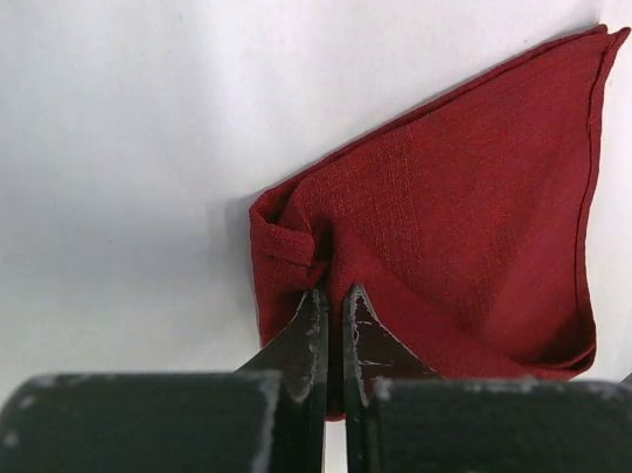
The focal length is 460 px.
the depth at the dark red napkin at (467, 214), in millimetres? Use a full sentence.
From where the picture was taken, the dark red napkin at (467, 214) is about 190 mm away.
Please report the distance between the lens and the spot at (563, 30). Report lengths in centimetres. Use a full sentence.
The spot at (563, 30) is at a depth of 19.5 cm.
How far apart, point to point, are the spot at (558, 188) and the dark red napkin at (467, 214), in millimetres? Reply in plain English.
Straight-line distance, the spot at (558, 188) to the dark red napkin at (467, 214): 73 mm.
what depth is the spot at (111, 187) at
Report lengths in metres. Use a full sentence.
Relative to the camera, the spot at (111, 187) sits at a depth of 0.110 m.
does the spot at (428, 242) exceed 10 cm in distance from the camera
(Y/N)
Y
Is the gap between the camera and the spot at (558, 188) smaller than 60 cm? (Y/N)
Y
